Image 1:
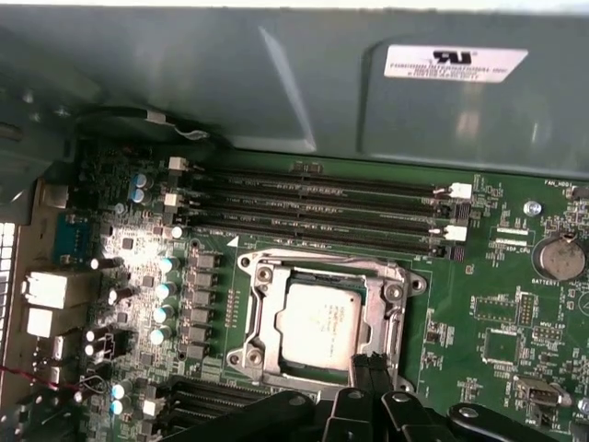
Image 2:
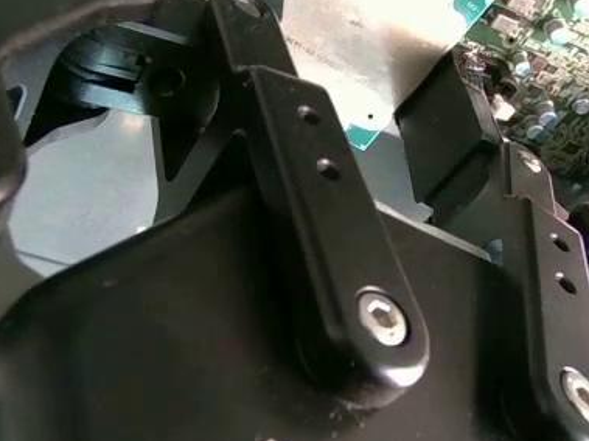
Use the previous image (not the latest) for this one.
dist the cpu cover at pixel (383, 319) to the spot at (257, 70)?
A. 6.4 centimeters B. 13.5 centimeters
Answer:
B
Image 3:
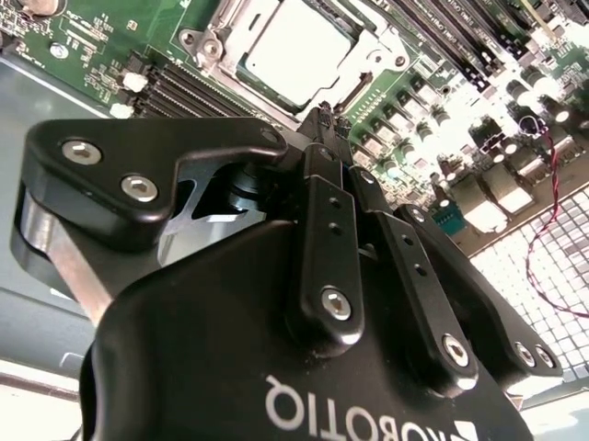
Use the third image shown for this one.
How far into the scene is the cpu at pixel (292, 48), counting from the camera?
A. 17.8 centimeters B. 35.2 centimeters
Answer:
A
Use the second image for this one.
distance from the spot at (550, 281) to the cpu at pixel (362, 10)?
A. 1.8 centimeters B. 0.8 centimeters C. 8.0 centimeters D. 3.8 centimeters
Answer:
C
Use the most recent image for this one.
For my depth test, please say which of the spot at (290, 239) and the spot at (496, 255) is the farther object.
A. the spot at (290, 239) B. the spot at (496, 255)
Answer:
B
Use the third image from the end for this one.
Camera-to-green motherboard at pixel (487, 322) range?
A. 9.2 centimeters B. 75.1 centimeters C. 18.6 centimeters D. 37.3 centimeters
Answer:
C
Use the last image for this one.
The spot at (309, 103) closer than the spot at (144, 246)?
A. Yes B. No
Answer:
B
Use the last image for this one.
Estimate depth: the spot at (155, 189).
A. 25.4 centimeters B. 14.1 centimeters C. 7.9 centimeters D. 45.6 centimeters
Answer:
C
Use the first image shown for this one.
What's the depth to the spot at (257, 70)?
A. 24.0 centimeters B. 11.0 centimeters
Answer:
B
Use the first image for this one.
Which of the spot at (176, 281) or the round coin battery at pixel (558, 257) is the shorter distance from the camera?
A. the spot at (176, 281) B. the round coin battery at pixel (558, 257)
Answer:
B
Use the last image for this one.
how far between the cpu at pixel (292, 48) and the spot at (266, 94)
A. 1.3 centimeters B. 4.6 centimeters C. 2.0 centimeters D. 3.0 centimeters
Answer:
D
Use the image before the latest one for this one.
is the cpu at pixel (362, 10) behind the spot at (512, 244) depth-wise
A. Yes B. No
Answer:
A
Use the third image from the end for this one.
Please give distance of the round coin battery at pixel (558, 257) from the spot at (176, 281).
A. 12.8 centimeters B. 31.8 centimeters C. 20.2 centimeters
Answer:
C
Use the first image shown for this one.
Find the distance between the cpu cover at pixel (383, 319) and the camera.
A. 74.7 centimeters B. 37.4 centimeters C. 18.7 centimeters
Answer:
C
